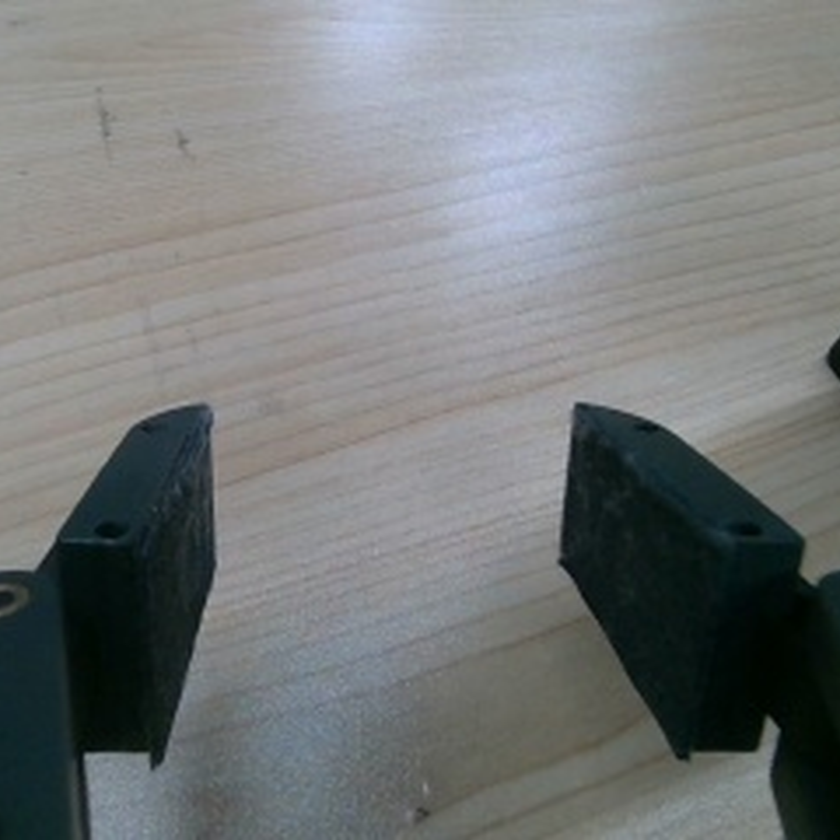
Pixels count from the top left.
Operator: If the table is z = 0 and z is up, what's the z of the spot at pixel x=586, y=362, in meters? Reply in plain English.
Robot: It's 0.000 metres up.
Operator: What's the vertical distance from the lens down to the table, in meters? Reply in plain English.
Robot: It's 0.124 metres up.
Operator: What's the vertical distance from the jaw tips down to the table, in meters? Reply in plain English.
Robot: I'd estimate 0.030 metres.
